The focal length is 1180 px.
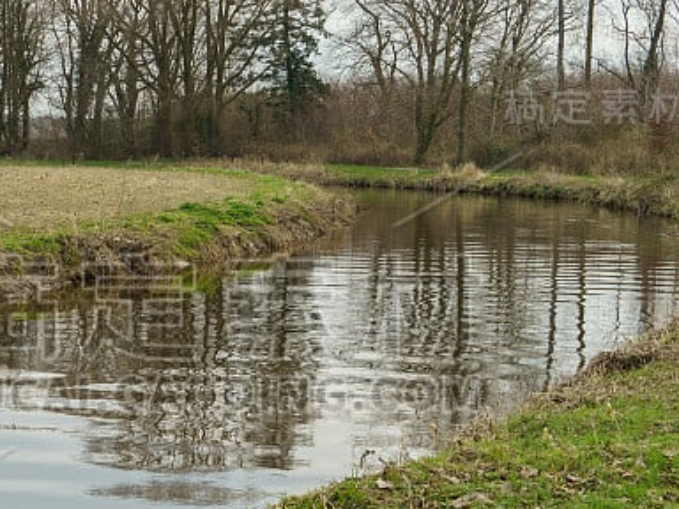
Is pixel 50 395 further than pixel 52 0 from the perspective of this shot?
No

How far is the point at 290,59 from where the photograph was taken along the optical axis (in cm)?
6083

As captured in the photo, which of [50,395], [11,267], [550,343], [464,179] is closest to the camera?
[50,395]

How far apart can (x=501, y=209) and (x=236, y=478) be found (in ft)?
110

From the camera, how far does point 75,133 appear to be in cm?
5879

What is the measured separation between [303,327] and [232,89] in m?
43.7

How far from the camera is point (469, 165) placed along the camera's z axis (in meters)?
52.2

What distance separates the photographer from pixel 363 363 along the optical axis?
49.5 ft

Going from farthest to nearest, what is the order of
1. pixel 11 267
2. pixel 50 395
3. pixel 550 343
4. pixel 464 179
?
pixel 464 179 → pixel 11 267 → pixel 550 343 → pixel 50 395

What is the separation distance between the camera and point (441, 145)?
57.2 m

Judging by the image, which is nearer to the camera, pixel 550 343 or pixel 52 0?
pixel 550 343

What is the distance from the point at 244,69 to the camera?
2347 inches

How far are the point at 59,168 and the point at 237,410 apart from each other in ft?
121

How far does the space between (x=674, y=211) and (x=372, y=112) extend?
2595 centimetres

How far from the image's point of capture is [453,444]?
32.2 feet

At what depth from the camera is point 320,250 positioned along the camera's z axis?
1134 inches

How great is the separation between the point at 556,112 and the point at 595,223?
704 inches

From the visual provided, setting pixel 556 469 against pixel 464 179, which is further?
pixel 464 179

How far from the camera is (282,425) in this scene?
38.8ft

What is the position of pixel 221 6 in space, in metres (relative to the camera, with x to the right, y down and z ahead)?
(-5.62, -11.78, 56.66)

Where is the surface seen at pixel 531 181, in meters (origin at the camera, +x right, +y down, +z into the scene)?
(7.52, -2.86, 48.21)

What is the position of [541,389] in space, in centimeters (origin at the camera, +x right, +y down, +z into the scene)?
(226, 153, 1353)

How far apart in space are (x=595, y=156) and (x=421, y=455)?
40764 mm
